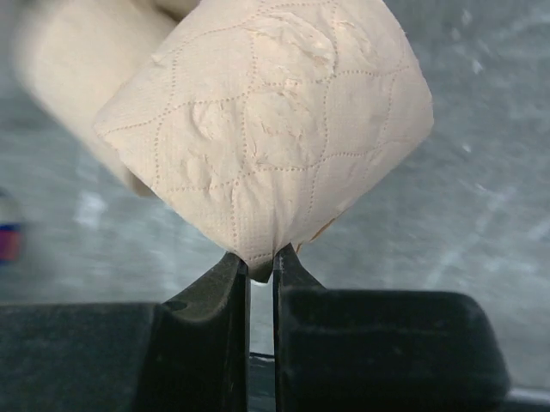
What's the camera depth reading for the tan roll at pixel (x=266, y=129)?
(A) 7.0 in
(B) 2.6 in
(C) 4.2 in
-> (C)
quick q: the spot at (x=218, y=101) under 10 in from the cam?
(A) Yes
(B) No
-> (A)
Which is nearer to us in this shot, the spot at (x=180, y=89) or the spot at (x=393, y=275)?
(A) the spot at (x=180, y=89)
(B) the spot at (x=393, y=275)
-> (A)
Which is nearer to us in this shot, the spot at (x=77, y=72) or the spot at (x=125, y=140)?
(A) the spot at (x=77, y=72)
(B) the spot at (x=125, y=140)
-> (B)
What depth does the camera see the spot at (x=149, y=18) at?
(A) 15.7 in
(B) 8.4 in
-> (B)
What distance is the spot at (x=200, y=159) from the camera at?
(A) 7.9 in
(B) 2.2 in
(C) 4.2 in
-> (C)
